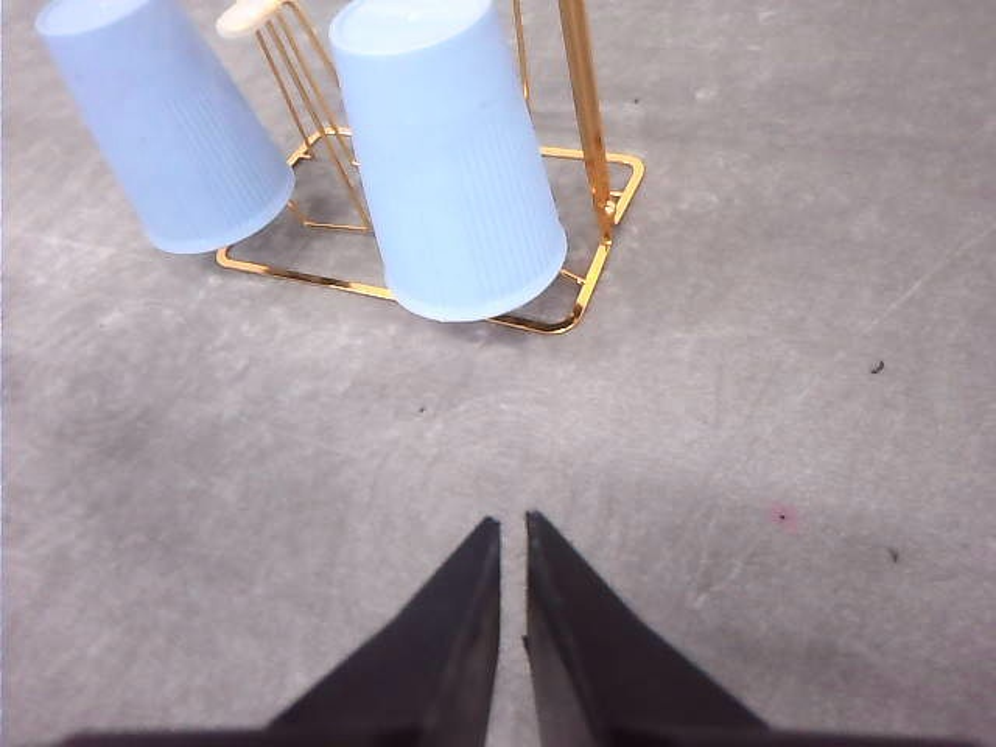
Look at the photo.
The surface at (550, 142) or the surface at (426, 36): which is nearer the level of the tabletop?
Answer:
The surface at (550, 142) is lower.
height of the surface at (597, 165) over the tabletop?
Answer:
Its height is 5.2 cm.
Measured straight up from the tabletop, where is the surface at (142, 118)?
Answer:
Its height is 11.0 cm.
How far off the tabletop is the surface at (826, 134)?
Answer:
It's 0.0 cm up.
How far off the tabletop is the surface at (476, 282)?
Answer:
Its height is 6.0 cm.
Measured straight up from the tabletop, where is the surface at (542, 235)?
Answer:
Its height is 6.1 cm.
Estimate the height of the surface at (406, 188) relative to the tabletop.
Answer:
It's 10.2 cm up.
